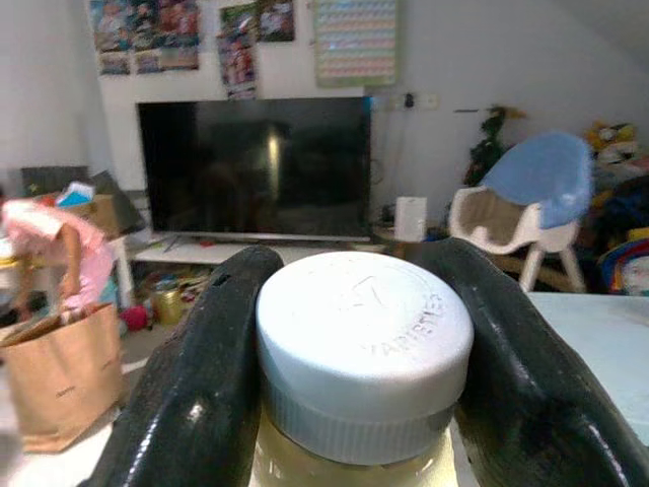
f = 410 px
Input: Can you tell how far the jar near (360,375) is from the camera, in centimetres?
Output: The camera is 5.9 centimetres from the jar near (360,375).
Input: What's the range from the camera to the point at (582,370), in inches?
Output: About 2.4 inches.
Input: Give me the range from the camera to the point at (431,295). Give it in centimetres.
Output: Around 7.2 centimetres.
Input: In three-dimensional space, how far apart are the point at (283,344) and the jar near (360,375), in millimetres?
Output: Estimated: 12 millimetres.
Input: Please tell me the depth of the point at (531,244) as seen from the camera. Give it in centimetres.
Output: 123.0 centimetres.
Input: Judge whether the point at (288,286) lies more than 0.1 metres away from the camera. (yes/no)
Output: no
